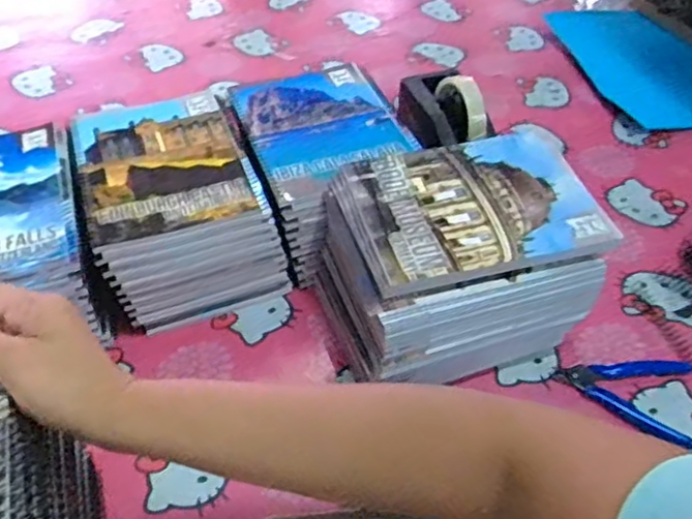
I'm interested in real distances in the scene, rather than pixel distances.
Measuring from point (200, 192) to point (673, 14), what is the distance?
3.044 feet

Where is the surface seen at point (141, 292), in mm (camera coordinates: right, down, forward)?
(-184, 29, 595)

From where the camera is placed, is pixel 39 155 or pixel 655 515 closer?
pixel 655 515

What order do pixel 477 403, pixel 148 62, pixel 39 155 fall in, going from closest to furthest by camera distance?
pixel 477 403
pixel 39 155
pixel 148 62

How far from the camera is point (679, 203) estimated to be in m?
0.776

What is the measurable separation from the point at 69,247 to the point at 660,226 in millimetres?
630

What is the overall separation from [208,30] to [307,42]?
0.161 m

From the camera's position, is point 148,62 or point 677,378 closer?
point 677,378

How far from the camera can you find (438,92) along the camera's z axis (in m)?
0.752

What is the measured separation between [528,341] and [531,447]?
24.0 centimetres

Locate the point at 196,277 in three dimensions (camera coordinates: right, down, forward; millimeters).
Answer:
(-139, 17, 614)

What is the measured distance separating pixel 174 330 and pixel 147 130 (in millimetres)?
199

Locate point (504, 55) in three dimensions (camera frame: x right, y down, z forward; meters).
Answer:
(0.242, -0.312, 1.010)

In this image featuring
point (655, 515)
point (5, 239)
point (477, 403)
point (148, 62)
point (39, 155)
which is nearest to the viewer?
point (655, 515)

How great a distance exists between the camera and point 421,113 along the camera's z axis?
2.430 ft

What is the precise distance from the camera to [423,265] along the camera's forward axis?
510mm

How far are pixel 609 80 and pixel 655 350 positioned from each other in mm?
621

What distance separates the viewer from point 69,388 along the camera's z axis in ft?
1.154

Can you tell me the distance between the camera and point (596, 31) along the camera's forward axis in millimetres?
1096

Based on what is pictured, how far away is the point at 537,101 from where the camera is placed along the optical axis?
923 millimetres

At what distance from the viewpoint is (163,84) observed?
93.2cm

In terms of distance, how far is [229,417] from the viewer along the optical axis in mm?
367
